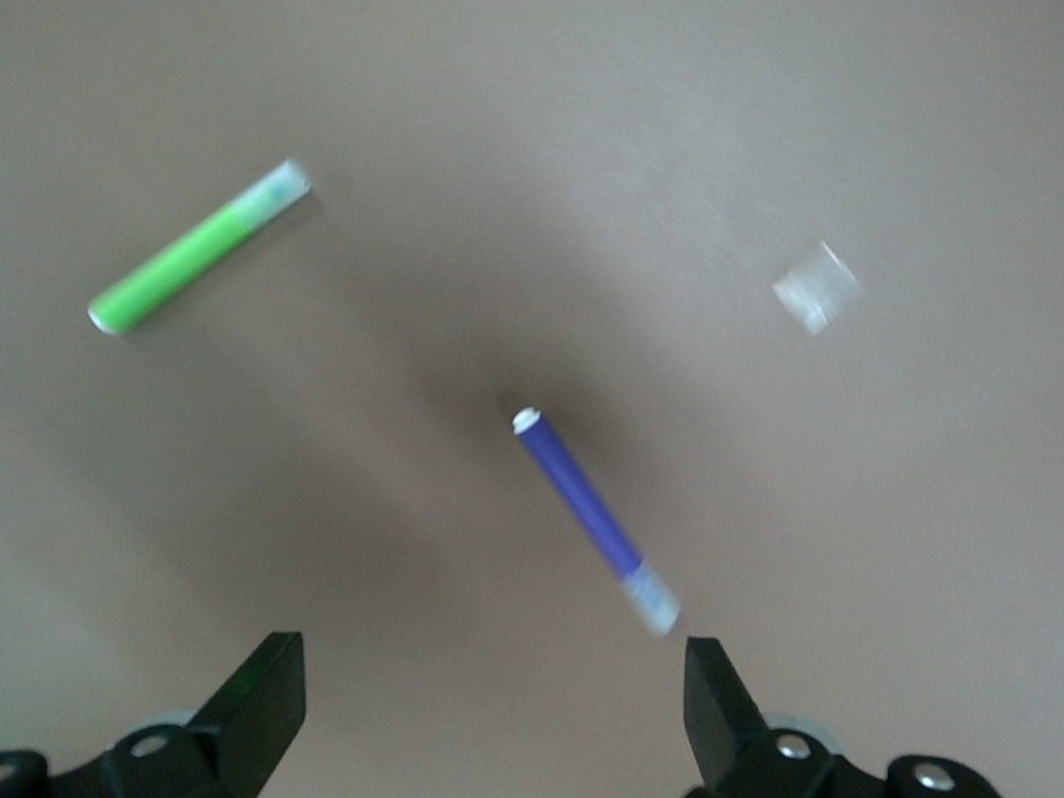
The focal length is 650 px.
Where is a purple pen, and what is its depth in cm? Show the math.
Pixel: (594, 517)
Edges: (522, 411), (672, 627)
Span in pixels = sqrt((672 - 522)^2 + (627 - 411)^2) = 263 px
Actual span: about 13.9 cm
Distance = focal length * actual span / span in pixels = 650 * 13.9 / 263 = 34.4 cm
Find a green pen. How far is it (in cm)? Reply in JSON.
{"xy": [198, 248], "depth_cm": 31.0}
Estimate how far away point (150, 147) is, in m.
0.303
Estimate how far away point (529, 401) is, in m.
0.314
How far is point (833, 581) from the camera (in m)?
0.320
